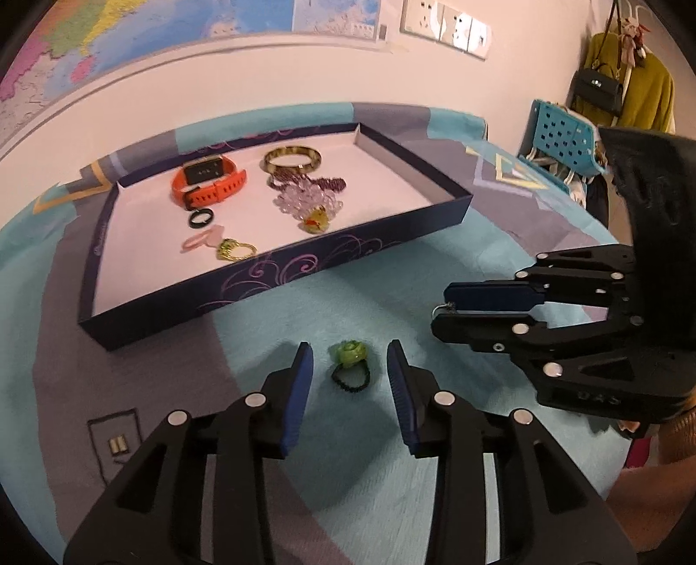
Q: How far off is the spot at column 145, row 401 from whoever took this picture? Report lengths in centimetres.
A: 9.9 cm
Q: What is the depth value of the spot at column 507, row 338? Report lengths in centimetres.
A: 10.4 cm
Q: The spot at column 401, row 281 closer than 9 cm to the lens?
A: No
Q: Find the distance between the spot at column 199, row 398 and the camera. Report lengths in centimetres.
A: 10.8 cm
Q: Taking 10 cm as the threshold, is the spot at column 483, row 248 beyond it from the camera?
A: Yes
